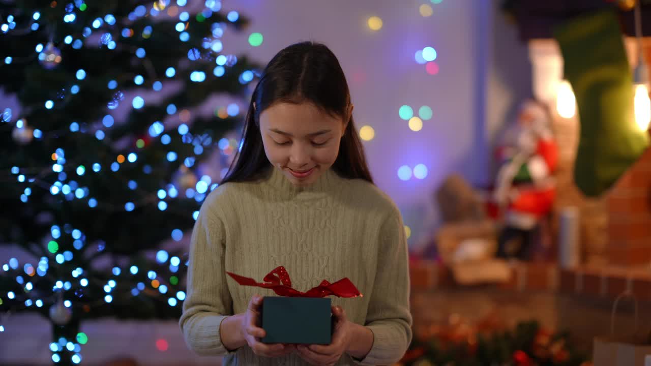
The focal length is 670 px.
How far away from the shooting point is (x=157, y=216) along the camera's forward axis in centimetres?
246

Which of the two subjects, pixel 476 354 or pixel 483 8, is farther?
pixel 483 8

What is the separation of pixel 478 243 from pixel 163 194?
1.92 metres

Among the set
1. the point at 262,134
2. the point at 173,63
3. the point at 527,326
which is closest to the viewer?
the point at 262,134

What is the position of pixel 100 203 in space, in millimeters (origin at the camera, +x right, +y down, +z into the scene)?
(-740, 66, 2211)

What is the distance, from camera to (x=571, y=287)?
10.6 ft

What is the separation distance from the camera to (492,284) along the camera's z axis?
11.2 feet

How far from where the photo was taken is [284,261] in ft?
3.82

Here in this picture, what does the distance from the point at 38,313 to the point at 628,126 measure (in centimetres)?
225

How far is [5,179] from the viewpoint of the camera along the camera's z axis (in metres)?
2.02

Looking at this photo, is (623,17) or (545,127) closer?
(623,17)

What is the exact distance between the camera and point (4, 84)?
87.9 inches

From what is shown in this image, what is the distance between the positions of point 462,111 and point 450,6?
65 centimetres

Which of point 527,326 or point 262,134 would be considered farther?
point 527,326

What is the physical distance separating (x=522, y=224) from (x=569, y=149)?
1.68ft

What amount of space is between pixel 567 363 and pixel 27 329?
2.73m

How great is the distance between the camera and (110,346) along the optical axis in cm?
350

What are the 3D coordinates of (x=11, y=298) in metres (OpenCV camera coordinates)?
(-0.94, 0.35, 2.01)

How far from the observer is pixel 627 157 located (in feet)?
8.59

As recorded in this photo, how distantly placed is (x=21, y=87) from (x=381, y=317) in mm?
1603

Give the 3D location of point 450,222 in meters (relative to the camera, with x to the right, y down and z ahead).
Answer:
(0.72, 0.23, 3.87)

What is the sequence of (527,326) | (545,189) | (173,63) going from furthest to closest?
(545,189)
(527,326)
(173,63)

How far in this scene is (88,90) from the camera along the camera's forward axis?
2238mm
